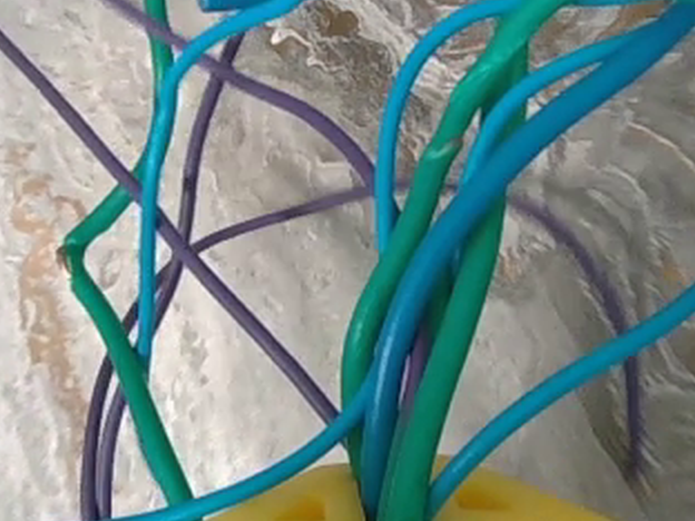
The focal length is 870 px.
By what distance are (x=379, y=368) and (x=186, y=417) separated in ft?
0.268

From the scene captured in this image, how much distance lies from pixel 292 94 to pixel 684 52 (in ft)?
0.211

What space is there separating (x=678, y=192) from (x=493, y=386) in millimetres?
38

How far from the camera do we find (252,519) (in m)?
0.081

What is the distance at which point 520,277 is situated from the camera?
128mm

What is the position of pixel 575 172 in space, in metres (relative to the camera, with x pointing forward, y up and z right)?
(0.126, 0.013, 0.034)

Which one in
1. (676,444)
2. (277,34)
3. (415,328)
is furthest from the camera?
(277,34)

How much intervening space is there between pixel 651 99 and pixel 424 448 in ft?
0.234

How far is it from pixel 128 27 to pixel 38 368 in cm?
6.7

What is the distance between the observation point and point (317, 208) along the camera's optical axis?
14.5cm

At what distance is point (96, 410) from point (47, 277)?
0.029 meters

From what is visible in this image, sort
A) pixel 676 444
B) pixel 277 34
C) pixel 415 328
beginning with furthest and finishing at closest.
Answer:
pixel 277 34 → pixel 676 444 → pixel 415 328

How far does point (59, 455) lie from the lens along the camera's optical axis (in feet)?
0.538

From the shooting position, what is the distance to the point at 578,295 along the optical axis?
124 mm

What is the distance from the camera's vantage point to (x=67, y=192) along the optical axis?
0.556 ft

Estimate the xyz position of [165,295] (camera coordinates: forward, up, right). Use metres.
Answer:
(0.155, -0.006, -0.032)

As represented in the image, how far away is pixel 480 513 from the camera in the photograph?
0.081m

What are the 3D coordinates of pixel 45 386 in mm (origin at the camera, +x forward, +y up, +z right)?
(167, -23, -56)

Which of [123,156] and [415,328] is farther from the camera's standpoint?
[123,156]

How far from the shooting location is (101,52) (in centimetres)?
16.9

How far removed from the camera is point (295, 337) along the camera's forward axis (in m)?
0.144
